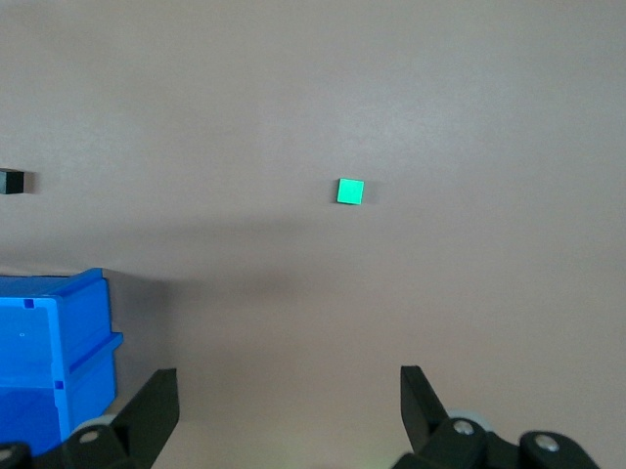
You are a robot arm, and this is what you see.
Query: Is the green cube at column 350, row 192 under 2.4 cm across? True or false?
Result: false
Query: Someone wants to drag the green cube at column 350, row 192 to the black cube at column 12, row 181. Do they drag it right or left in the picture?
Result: left
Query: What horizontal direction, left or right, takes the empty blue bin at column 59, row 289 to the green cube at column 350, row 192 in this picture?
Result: right
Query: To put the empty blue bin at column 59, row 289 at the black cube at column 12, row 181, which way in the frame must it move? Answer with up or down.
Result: up
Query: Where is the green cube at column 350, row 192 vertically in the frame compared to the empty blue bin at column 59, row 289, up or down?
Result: up
